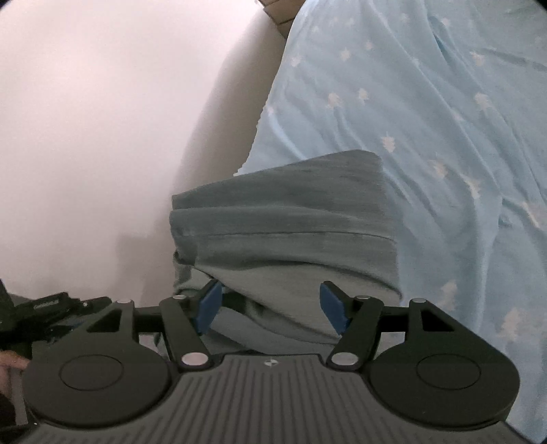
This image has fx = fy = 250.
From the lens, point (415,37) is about 11.4 inches away.
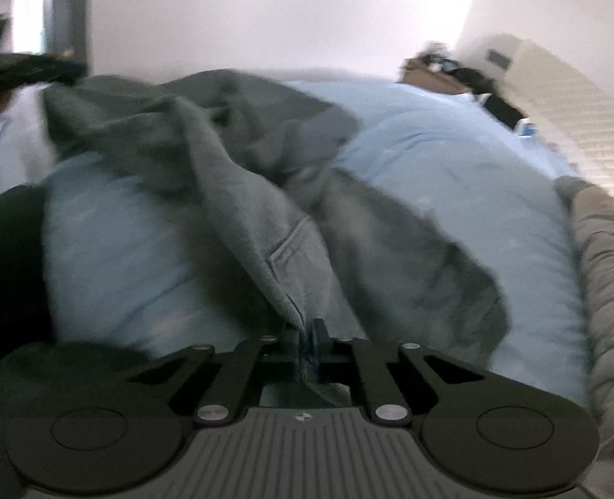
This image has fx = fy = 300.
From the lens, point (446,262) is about 13.3 inches away.
